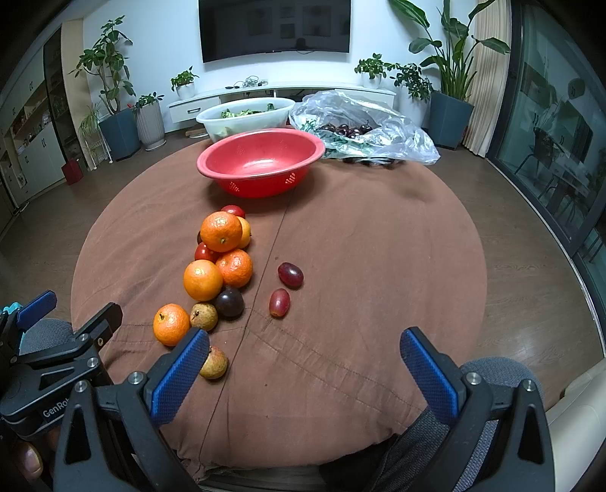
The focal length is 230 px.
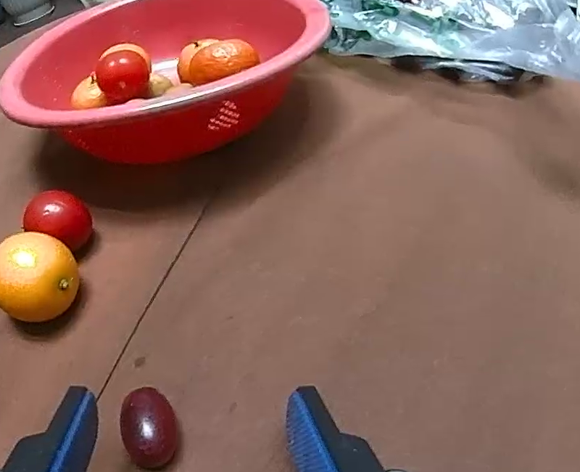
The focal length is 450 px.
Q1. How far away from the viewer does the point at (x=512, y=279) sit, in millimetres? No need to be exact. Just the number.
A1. 180

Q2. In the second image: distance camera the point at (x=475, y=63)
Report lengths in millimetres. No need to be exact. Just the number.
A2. 273

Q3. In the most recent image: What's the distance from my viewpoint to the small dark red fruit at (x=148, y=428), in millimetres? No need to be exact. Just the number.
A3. 125

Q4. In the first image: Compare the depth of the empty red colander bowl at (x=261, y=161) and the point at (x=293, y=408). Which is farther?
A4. empty red colander bowl at (x=261, y=161)

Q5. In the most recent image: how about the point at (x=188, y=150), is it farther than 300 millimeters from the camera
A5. No.

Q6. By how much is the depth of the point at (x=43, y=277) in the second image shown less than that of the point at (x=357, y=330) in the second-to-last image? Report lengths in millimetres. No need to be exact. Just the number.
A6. 45

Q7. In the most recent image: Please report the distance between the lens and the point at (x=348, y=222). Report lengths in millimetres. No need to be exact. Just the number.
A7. 202

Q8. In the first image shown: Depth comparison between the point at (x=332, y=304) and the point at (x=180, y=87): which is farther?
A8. point at (x=180, y=87)

